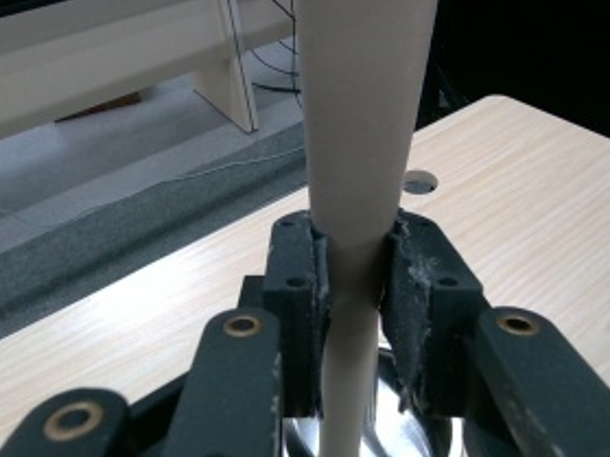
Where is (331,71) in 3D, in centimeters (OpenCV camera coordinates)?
(0.4, -2.4, 7.3)

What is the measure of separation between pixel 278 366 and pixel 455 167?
0.581 m

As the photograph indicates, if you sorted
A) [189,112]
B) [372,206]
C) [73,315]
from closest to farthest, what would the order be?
[372,206] < [73,315] < [189,112]

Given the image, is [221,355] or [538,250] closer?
[221,355]

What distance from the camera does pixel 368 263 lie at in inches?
3.96

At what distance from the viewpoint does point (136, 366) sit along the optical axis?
0.435 metres

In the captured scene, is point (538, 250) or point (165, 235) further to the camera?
point (165, 235)

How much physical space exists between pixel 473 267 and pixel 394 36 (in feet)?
1.468

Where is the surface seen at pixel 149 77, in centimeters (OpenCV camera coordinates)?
(-48.0, -46.8, 146.3)

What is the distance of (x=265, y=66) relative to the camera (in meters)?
2.102

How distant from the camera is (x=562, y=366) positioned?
62 millimetres

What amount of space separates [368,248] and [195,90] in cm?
211.2

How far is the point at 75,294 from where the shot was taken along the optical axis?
1.271m

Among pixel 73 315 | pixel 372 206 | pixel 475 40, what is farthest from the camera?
pixel 475 40

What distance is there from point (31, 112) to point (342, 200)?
1495 millimetres

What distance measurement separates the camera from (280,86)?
2.002m

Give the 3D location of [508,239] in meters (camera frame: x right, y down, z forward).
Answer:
(0.218, 0.011, 0.505)

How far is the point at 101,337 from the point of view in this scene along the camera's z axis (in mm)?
462

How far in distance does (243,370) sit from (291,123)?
1.801 meters

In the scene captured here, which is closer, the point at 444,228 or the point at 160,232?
the point at 444,228

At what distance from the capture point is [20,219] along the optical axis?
1.513 m

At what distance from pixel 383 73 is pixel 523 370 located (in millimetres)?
47

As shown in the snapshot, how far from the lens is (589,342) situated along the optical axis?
410 mm
